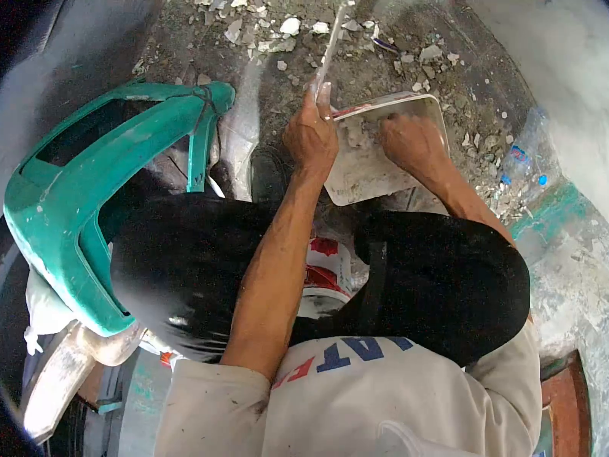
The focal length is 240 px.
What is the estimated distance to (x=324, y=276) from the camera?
0.582 meters

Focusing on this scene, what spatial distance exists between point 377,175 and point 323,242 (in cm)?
28.1

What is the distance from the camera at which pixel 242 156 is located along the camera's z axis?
1.780 feet

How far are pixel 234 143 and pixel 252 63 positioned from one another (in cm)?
19.9

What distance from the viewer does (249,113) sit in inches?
18.64

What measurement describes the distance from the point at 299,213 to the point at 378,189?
19.4cm

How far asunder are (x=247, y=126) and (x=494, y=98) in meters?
0.586

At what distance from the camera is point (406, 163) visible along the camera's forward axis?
0.314 metres

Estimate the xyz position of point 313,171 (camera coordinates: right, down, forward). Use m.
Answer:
(0.013, -0.085, 0.343)

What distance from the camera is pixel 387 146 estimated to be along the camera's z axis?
0.333 meters

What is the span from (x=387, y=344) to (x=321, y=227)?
49.8 cm

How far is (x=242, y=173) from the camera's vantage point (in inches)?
22.70

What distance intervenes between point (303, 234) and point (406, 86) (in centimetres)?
37.0

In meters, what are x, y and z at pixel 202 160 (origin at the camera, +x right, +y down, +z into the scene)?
(-0.215, -0.141, 0.443)

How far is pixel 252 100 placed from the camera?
45.4 centimetres

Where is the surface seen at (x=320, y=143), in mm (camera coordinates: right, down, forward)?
(21, -124, 327)

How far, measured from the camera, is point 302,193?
1.085 ft

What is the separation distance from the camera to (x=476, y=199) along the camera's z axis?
10.44 inches
